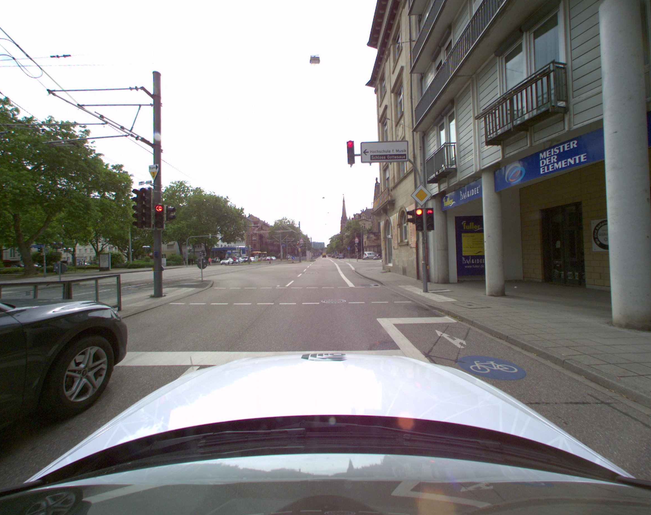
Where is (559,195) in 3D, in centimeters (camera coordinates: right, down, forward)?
(872, -229, 1029)

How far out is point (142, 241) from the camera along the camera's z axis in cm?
6956

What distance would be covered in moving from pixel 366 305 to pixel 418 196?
4.78 metres

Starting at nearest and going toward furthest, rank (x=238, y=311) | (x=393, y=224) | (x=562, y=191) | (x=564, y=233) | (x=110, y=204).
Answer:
(x=238, y=311) → (x=562, y=191) → (x=564, y=233) → (x=393, y=224) → (x=110, y=204)

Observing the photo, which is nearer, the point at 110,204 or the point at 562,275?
the point at 562,275

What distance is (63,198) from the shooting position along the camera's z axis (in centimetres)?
2748

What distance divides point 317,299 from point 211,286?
21.4 feet

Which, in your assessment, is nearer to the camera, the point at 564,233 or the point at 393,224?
the point at 564,233

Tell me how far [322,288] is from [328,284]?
1919 mm

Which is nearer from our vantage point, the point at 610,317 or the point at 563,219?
the point at 610,317

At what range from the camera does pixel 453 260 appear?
40.5 ft

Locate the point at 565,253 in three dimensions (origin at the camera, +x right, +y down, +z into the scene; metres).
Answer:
(9.20, -0.16, 10.63)

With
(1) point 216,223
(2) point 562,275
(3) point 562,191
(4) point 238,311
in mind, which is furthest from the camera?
(1) point 216,223

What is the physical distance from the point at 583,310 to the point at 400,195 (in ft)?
37.0

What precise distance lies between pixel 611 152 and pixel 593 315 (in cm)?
311

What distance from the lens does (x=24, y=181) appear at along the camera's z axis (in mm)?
23835

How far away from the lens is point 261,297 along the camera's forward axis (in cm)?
937

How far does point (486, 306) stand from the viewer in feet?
22.7

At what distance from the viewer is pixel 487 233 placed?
28.2ft

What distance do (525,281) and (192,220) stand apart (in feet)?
226

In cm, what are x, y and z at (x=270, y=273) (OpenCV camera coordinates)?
(-444, 128, 2146)

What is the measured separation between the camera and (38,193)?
25.4 m

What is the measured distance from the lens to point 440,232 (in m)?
12.2
